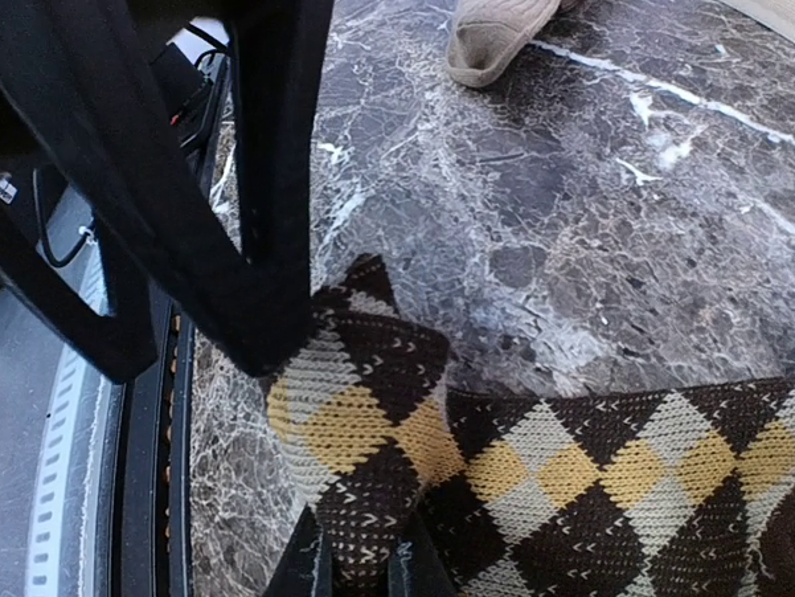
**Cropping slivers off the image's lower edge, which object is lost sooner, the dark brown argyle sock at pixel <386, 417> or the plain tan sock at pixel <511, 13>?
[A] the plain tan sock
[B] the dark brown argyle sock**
B

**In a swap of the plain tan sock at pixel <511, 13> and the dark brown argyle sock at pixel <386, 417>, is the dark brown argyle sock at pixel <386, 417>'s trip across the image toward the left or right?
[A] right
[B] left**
A

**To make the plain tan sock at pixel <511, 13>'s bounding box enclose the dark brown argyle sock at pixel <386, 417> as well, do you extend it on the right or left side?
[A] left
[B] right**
A

